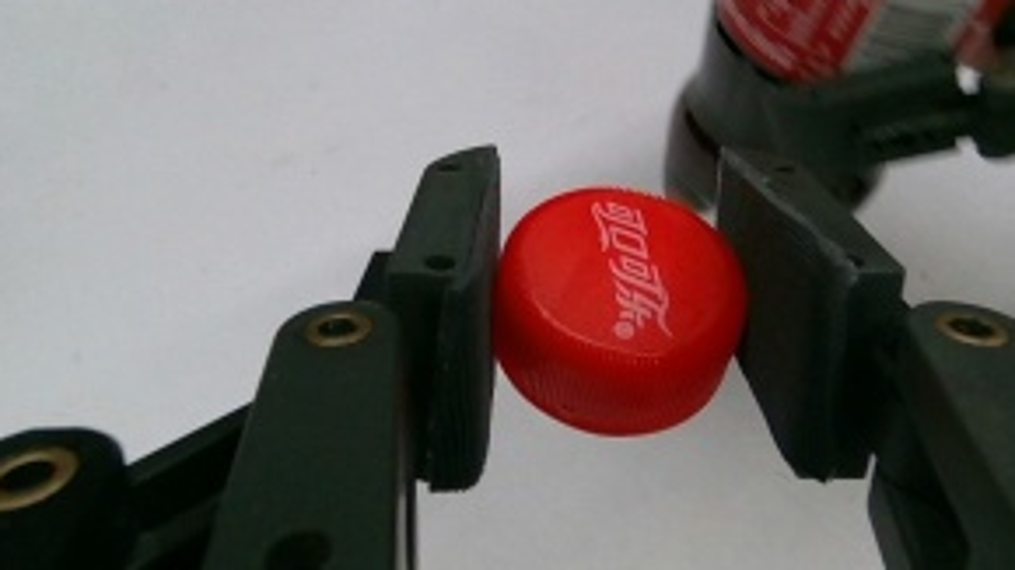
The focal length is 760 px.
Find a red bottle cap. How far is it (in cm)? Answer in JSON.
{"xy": [617, 305], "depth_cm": 9.1}
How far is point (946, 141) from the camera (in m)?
0.165
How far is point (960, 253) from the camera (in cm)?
32.6
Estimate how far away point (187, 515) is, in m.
0.068
